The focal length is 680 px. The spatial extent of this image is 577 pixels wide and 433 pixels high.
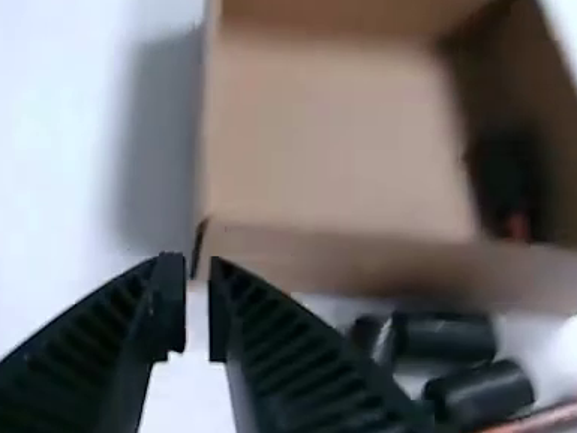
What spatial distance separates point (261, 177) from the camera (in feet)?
0.94

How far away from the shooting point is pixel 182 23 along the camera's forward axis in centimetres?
33.2

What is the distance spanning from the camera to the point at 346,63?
33.3 centimetres

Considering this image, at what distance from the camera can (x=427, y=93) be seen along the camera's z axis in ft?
1.09

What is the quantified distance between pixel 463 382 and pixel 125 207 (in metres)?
0.14

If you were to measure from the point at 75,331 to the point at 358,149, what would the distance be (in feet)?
0.71

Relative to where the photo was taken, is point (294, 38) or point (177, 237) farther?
point (294, 38)

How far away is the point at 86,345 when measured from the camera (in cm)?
10.3

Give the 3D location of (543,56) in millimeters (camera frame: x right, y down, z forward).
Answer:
(111, -71, 306)

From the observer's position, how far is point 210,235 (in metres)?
0.22

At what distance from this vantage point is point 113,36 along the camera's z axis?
318 millimetres

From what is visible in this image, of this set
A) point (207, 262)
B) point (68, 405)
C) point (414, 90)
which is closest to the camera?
point (68, 405)

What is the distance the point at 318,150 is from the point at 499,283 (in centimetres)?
9.3

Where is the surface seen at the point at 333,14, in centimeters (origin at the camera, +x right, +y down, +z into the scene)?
(2.3, -10.0, 33.3)

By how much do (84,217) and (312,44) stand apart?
148 millimetres

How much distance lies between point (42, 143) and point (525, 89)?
0.22 m

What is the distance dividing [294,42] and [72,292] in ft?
0.55

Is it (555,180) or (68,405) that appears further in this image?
(555,180)

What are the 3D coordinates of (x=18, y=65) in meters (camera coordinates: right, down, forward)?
(-0.124, -0.069, 0.297)

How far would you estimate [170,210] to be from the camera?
10.64 inches

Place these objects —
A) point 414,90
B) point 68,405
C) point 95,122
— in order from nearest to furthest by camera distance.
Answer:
point 68,405 → point 95,122 → point 414,90

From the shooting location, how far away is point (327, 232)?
0.22m

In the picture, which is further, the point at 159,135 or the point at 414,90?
the point at 414,90
